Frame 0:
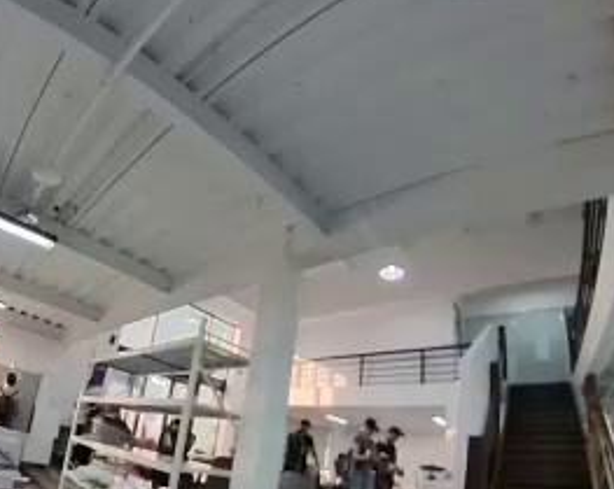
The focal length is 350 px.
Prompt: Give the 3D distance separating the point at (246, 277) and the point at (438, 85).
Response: 1.96 metres.

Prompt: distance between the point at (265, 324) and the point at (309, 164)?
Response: 1.10 metres.

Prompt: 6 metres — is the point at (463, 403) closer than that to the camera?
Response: Yes.

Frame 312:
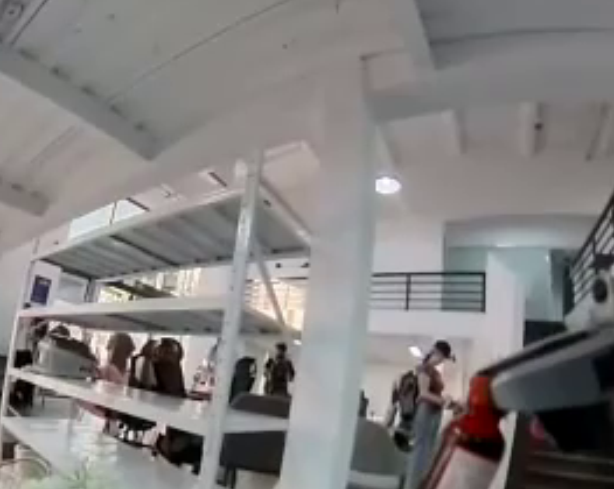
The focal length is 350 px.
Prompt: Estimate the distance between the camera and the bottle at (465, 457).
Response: 0.19 metres.

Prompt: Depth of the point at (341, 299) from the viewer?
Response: 1.42 metres.

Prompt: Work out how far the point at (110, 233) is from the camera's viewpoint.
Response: 1.65 metres.

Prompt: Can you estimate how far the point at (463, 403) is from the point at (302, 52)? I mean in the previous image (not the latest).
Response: 3.19 metres.

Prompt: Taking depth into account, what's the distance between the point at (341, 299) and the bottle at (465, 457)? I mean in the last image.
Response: 1.24 metres.

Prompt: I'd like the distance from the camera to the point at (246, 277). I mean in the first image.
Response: 2.97 metres.

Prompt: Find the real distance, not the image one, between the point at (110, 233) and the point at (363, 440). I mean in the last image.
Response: 1.62 metres.

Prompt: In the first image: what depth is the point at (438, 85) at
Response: 1.80 metres.

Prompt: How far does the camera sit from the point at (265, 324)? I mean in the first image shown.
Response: 2.42 metres.

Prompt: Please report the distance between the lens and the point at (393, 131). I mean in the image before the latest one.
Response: 2.06 metres.

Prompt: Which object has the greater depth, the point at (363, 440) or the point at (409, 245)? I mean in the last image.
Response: The point at (409, 245).

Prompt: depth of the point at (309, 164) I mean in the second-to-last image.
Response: 2.29 metres.

